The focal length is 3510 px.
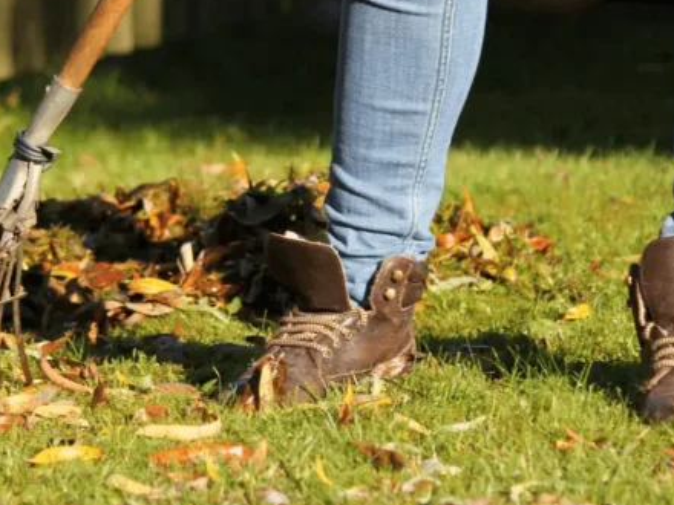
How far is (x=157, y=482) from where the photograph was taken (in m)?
4.72

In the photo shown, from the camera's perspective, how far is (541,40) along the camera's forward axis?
50.5 ft

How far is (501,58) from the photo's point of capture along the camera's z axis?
14.9 m

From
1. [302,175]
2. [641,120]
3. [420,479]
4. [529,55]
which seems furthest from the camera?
[529,55]

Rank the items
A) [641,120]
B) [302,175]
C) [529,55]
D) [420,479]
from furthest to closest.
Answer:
[529,55]
[641,120]
[302,175]
[420,479]

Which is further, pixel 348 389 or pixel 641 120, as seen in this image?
pixel 641 120

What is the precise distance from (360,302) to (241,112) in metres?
8.46

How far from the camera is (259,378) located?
17.8 ft

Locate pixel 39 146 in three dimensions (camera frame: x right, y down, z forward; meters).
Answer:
(-0.46, -0.17, 5.44)

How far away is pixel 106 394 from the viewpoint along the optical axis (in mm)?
5672

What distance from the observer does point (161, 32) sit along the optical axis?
14397 millimetres

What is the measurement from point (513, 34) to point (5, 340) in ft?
29.6

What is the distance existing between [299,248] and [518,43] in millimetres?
10019

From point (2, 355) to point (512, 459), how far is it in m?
1.86

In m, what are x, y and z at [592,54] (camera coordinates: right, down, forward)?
(1.09, -0.85, 14.97)

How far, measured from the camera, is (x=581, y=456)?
477cm

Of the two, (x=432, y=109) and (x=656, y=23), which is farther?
(x=656, y=23)

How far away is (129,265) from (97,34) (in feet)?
8.15

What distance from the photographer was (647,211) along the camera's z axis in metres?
8.80

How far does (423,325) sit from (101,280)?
3.28 feet

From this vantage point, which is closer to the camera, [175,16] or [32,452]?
[32,452]

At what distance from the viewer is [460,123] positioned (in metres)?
12.7

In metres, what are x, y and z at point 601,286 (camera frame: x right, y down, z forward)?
(0.55, 0.07, 7.28)
